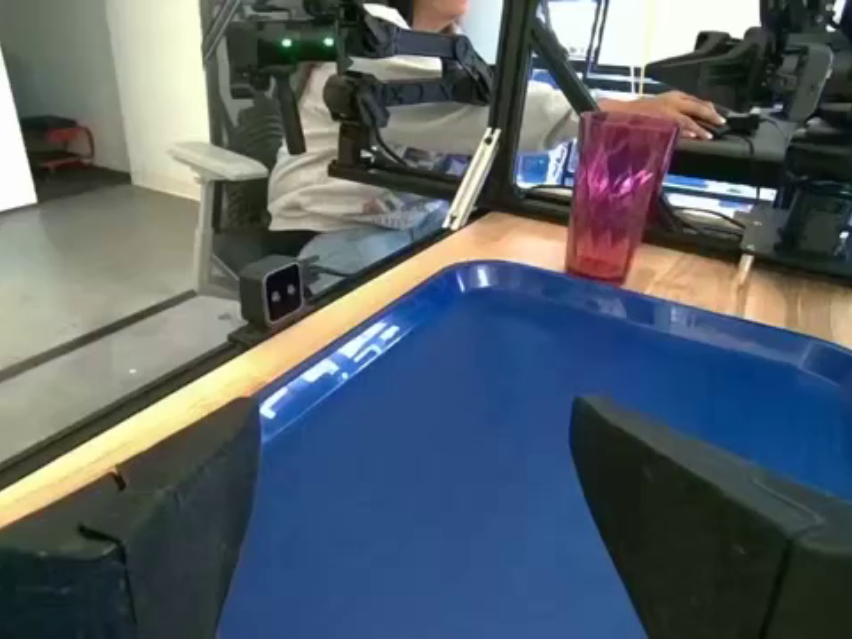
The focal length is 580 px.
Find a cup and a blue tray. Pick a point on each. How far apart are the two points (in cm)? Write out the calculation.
Cup: pixel (627, 142), depth ≈ 53.6 cm
Blue tray: pixel (421, 538), depth ≈ 29.8 cm
Difference in the image plane ≈ 35.3 cm
Depth difference = 53.6 − 29.8 = 23.8 cm
Total distance = √(difference in the image plane² + depth difference²) = √(35.3² + 23.8²) = 42.6 cm
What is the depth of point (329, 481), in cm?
33.2
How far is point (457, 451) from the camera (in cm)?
35.8
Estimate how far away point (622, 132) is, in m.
0.535
